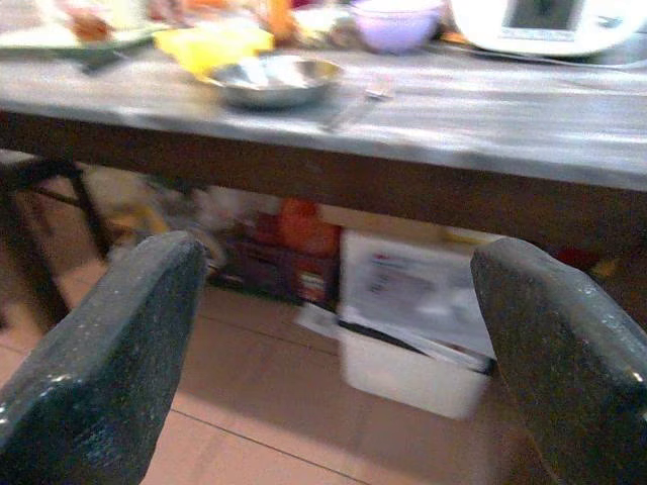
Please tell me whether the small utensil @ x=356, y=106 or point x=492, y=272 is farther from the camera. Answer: the small utensil @ x=356, y=106
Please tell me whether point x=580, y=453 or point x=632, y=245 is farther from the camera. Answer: point x=632, y=245
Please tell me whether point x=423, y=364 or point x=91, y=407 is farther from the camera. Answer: point x=423, y=364
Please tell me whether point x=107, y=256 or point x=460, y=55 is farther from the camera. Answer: point x=107, y=256
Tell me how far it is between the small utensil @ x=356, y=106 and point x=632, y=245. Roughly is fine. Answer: 0.28 meters
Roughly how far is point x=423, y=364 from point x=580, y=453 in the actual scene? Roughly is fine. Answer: 0.79 meters
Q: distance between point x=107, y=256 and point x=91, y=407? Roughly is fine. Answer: 1.28 meters
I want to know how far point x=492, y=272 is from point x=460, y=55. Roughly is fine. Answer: 0.69 meters
